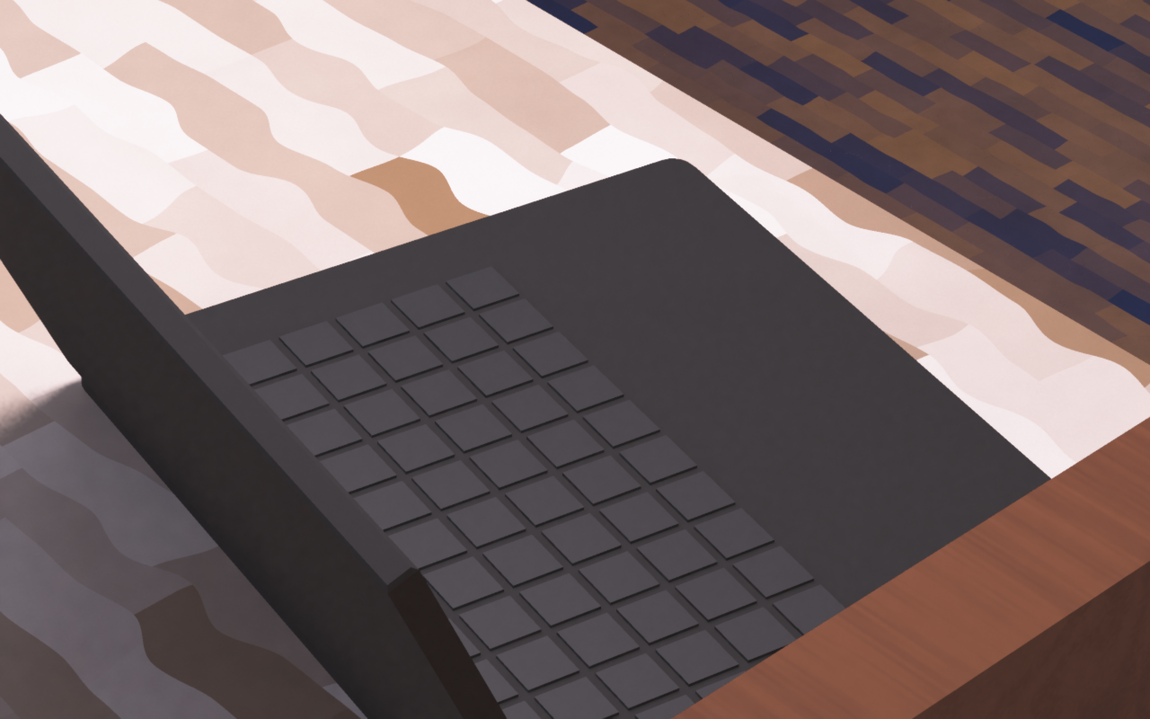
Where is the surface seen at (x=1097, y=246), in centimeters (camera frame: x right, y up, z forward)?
(38.7, 8.3, 288.1)

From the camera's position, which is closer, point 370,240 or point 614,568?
point 614,568

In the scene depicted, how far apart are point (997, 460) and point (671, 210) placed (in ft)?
0.493

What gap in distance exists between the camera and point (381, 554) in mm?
790

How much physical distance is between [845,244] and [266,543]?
0.314m

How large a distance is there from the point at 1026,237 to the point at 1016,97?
0.192 meters

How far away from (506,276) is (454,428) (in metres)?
0.078

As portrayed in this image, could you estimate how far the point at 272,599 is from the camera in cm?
105.6

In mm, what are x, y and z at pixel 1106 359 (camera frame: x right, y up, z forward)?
(160, 0, 1170)

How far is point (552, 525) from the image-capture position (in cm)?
107.6

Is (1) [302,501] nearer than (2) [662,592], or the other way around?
(1) [302,501]

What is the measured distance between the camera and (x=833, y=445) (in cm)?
111.0

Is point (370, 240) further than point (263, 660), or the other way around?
point (370, 240)

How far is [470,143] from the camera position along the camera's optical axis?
1249mm

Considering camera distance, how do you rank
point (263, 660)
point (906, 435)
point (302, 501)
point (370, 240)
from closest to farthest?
point (302, 501) → point (263, 660) → point (906, 435) → point (370, 240)

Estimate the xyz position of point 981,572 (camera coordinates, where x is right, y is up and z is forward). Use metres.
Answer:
(0.053, -0.028, 0.511)

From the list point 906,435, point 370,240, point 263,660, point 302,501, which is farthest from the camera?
point 370,240

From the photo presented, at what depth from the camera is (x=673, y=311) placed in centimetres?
115.9

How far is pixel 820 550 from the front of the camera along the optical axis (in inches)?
42.21

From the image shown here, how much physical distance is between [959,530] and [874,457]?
0.039m

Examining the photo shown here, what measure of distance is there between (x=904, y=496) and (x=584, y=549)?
0.095 metres

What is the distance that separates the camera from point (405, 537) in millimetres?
1068

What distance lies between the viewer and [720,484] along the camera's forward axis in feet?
3.588
